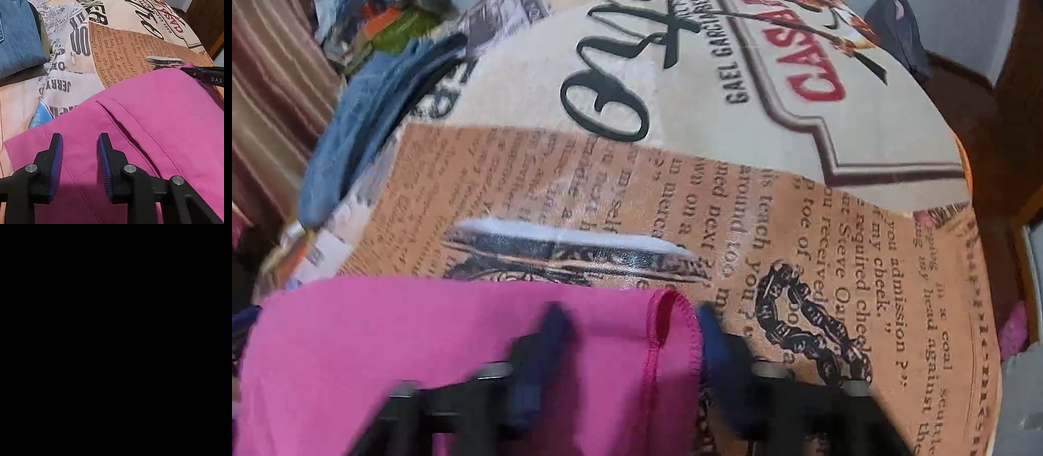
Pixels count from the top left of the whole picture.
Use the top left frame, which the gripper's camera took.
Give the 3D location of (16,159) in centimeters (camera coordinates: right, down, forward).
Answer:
(-7.0, 3.8, 10.2)

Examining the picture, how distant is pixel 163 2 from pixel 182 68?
354mm

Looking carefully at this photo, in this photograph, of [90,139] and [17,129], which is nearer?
[90,139]

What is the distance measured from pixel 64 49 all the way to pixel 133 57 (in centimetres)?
11.7

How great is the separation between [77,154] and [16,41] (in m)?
0.18

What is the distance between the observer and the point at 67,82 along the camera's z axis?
0.582 ft

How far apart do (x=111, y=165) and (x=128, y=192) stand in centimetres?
2.0

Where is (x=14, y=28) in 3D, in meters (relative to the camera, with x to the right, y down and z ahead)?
(-0.140, -0.124, 0.181)

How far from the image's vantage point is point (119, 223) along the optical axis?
0.297ft

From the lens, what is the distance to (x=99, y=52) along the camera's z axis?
0.23 metres

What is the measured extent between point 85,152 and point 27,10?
0.28 metres

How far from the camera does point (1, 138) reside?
0.15 meters

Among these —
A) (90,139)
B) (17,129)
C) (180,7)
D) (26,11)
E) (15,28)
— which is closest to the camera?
(90,139)

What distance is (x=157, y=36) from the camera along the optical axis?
318 millimetres

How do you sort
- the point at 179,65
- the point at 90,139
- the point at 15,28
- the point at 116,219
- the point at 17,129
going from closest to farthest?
the point at 116,219, the point at 90,139, the point at 17,129, the point at 15,28, the point at 179,65

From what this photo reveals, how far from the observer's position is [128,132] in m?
0.12

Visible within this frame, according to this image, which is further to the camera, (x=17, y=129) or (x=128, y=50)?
(x=128, y=50)

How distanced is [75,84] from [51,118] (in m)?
0.06

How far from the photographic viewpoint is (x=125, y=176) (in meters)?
0.08

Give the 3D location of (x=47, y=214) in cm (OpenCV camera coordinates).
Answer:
(-3.9, 7.1, 8.6)

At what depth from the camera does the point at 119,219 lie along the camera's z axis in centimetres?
9.2

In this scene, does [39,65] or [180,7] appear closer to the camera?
[39,65]

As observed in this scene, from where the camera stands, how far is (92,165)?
110 millimetres
